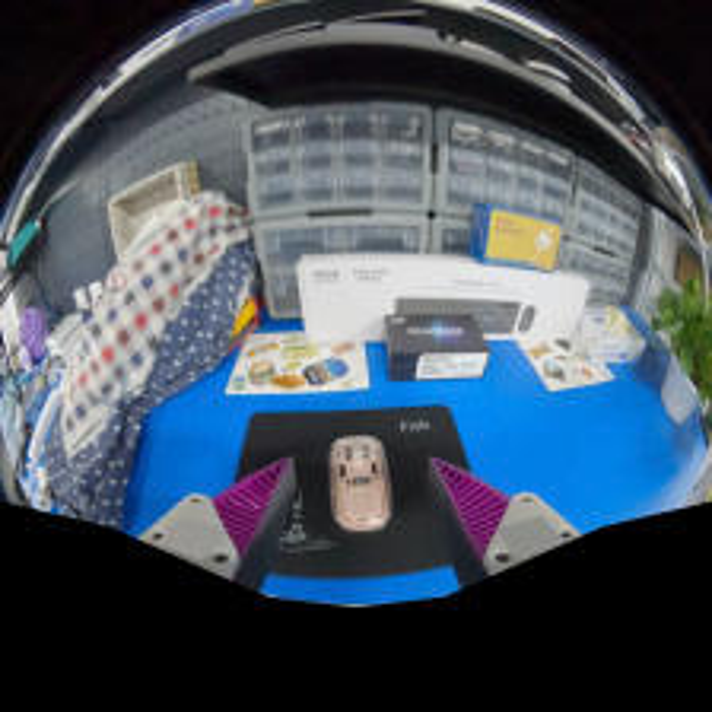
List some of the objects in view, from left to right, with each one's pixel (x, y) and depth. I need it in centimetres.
1. clear plastic drawer cabinet: [281, 243]; 42.3 cm
2. sticker sheet: [284, 360]; 43.6 cm
3. black mouse pad: [309, 545]; 21.6 cm
4. clear plastic drawer cabinet: [328, 157]; 33.9 cm
5. white keyboard box: [341, 297]; 41.5 cm
6. pink toy car: [360, 478]; 25.9 cm
7. black box: [421, 348]; 37.0 cm
8. clear plastic drawer cabinet: [449, 236]; 41.0 cm
9. clear plastic drawer cabinet: [481, 160]; 32.4 cm
10. yellow and blue box: [503, 236]; 34.4 cm
11. sticker sheet: [561, 367]; 40.2 cm

